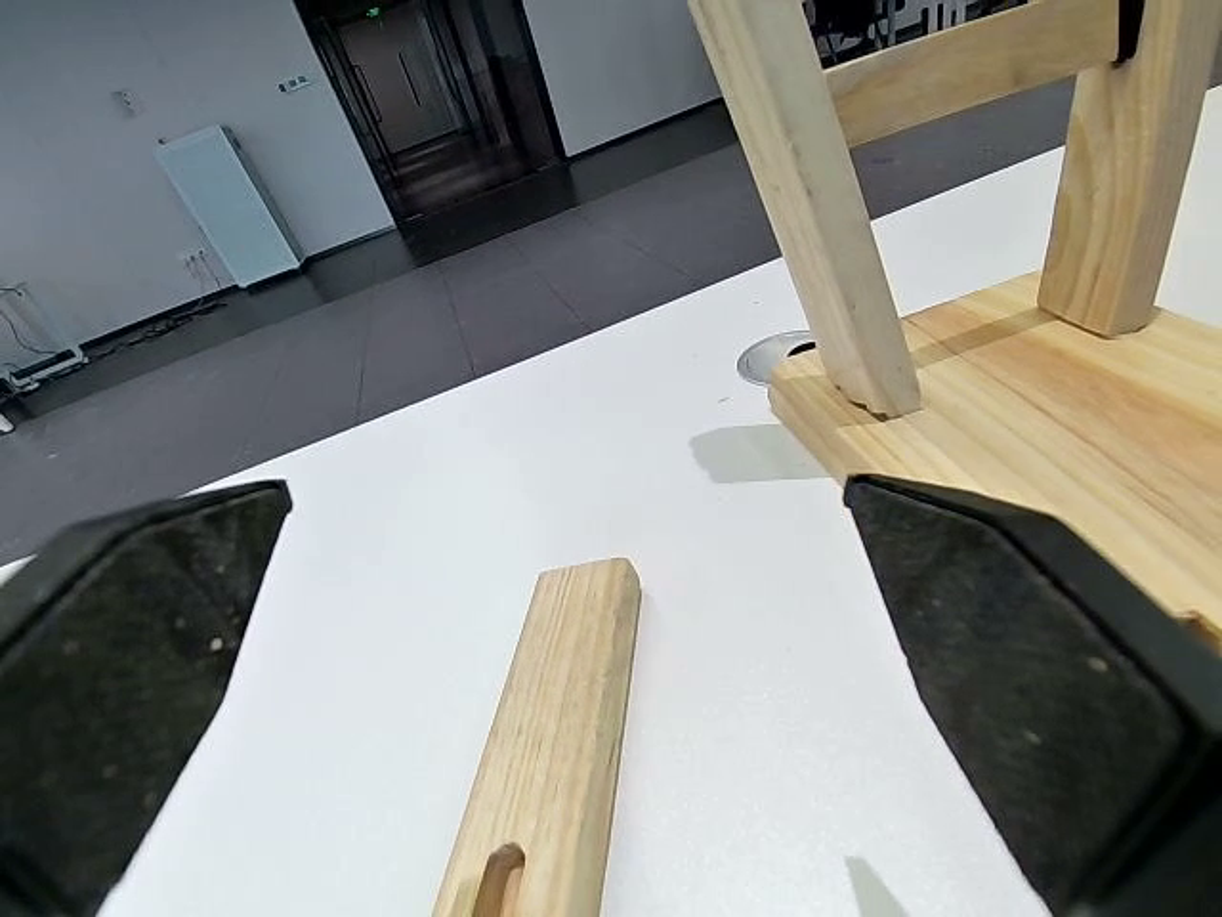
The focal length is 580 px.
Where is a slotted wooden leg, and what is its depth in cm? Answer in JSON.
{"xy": [757, 39], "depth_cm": 17.2}
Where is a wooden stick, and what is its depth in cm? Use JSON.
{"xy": [1135, 115], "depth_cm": 20.1}
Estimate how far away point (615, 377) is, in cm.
40.8
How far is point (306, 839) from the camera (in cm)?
19.2
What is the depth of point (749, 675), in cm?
19.2
